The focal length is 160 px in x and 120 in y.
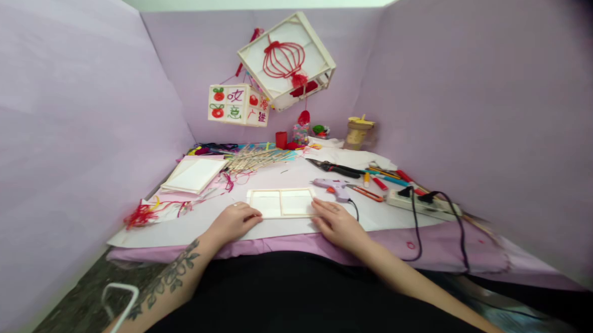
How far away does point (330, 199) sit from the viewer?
0.449 metres

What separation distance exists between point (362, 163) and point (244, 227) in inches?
19.45

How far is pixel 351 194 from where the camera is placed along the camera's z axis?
47.2cm

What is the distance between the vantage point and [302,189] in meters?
0.478

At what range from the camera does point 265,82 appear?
0.428 m

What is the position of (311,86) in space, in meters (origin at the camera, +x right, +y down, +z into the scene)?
(0.045, -0.339, 0.509)

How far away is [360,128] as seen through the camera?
64.2 cm

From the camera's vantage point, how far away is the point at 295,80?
422 mm

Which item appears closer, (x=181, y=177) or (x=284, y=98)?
(x=181, y=177)

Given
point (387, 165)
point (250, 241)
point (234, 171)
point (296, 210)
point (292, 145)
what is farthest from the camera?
point (292, 145)

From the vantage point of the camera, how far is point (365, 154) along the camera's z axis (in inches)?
25.41

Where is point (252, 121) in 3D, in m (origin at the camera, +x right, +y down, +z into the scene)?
(-0.149, -0.203, 0.514)

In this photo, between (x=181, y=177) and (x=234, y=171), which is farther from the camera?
(x=234, y=171)

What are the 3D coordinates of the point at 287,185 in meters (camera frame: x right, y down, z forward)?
(-0.031, 0.080, 0.496)

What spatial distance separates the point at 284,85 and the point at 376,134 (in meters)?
0.422

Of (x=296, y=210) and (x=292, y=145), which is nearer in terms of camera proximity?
(x=296, y=210)

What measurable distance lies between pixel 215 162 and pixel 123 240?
342 mm

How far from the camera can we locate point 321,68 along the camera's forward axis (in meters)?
0.418

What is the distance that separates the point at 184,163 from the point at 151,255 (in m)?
0.365

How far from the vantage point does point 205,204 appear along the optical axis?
1.302 ft

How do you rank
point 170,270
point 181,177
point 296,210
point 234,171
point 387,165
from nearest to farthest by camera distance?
point 170,270 → point 296,210 → point 181,177 → point 234,171 → point 387,165

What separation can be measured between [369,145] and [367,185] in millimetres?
252

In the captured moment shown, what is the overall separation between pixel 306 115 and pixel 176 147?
530 millimetres
